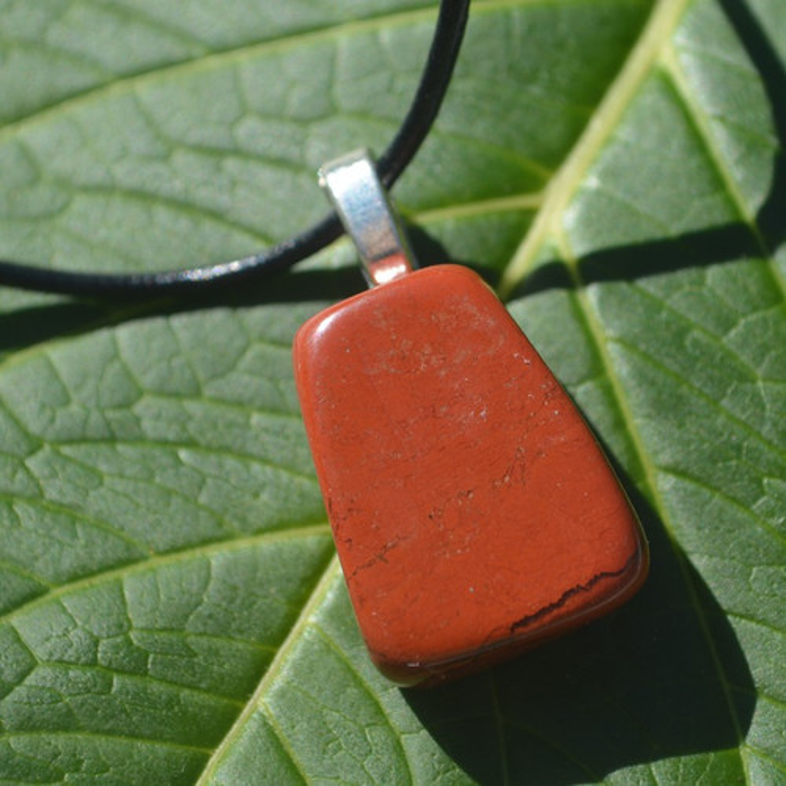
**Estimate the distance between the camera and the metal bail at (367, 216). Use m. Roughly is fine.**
The depth of the metal bail at (367, 216) is 0.12 metres.

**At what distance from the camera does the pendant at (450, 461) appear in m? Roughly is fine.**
The distance from the camera to the pendant at (450, 461) is 0.11 metres.

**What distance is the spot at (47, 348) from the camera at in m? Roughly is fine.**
From where the picture was taken, the spot at (47, 348) is about 0.13 metres away.

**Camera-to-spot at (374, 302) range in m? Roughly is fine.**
The distance from the camera to the spot at (374, 302) is 0.11 metres.

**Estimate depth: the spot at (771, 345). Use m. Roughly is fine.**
Judging by eye, the spot at (771, 345) is 0.12 metres from the camera.

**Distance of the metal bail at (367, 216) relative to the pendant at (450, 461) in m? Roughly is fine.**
Straight-line distance, the pendant at (450, 461) to the metal bail at (367, 216): 0.02 metres.

